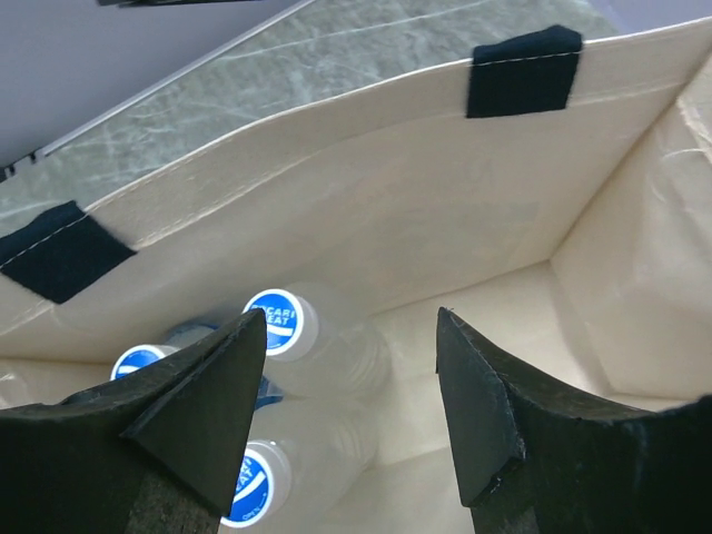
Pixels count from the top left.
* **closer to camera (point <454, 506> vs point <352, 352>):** point <352, 352>
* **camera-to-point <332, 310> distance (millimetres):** 229
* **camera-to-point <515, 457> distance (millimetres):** 67
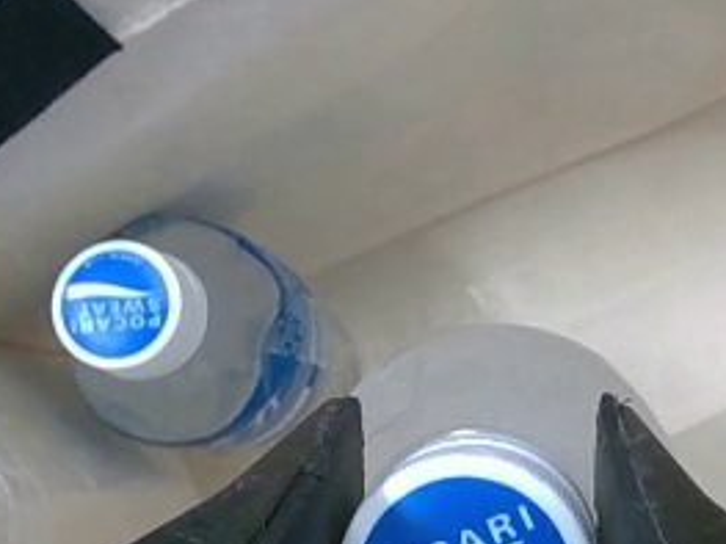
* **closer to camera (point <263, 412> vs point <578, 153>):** point <263, 412>
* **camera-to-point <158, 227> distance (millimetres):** 298
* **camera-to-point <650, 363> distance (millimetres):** 434
